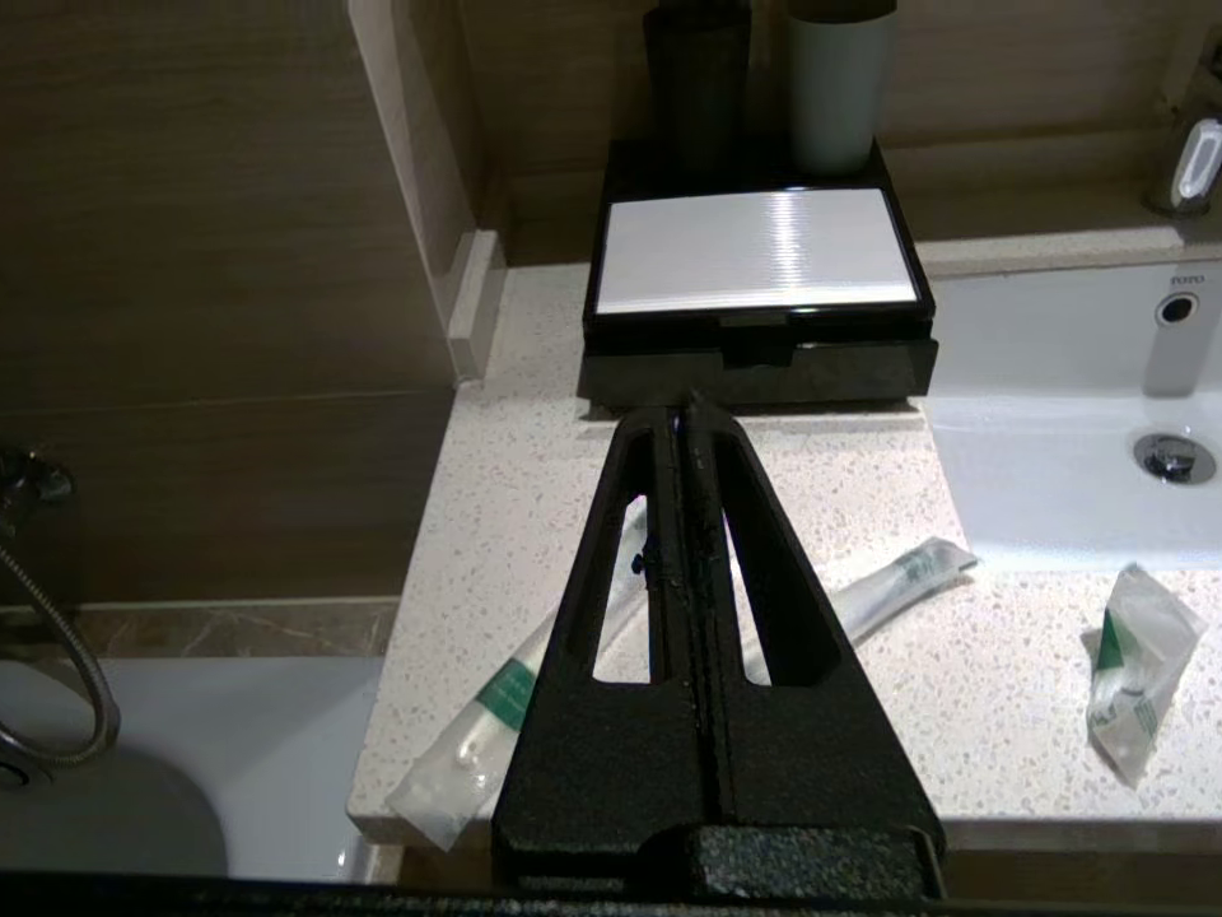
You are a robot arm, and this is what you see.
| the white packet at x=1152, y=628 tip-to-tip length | 79 millimeters |
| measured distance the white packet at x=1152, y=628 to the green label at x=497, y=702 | 303 millimeters |
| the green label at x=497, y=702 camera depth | 398 millimeters |
